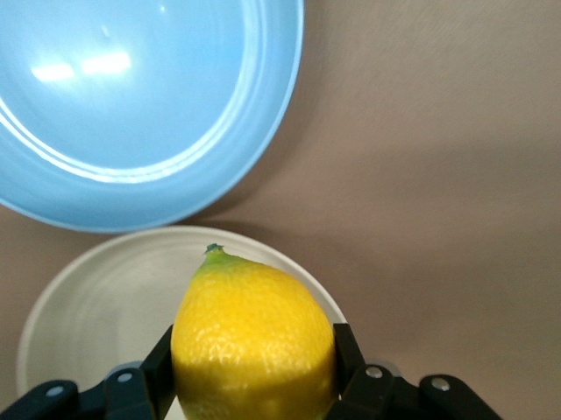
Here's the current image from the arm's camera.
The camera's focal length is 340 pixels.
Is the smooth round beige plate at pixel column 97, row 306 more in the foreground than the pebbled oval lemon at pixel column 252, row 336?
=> No
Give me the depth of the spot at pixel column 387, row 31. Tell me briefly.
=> Its depth is about 0.163 m.
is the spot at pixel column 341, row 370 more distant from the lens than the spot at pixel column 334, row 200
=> No
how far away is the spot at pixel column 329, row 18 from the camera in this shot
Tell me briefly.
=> Its depth is about 0.163 m.
